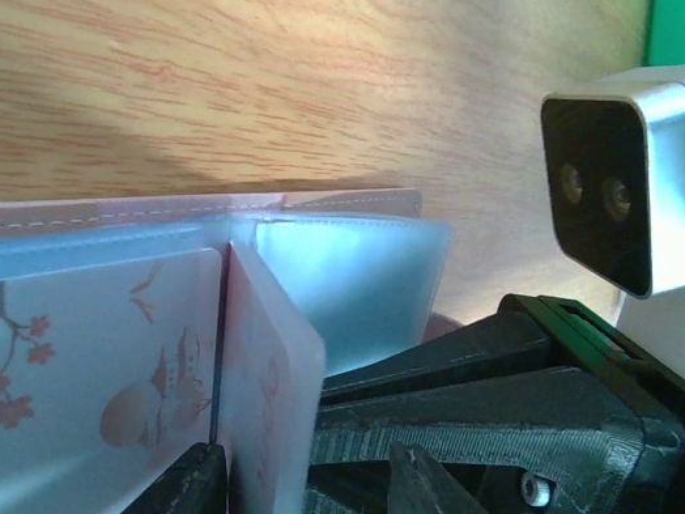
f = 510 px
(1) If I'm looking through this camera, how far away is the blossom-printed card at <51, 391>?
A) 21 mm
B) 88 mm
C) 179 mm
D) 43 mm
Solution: B
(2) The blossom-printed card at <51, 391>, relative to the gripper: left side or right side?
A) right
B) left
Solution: B
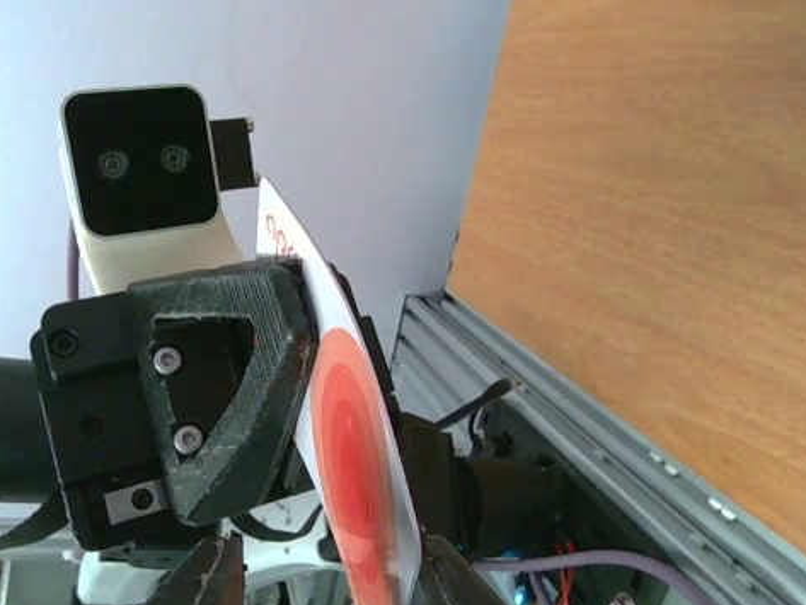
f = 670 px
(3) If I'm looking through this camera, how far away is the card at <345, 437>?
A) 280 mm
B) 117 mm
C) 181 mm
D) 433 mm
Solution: B
